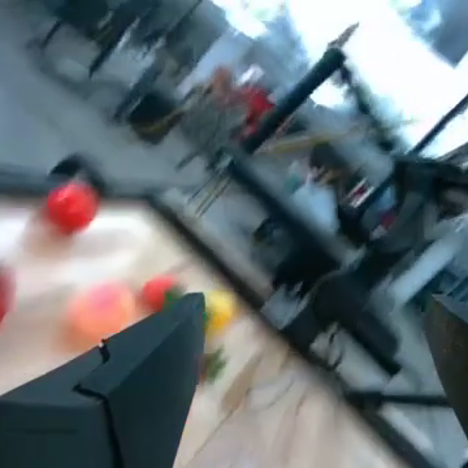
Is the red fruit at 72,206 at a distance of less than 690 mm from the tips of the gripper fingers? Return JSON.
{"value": true}
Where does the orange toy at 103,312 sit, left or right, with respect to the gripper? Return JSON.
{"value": "left"}
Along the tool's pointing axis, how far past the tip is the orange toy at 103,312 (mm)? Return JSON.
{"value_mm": 220}
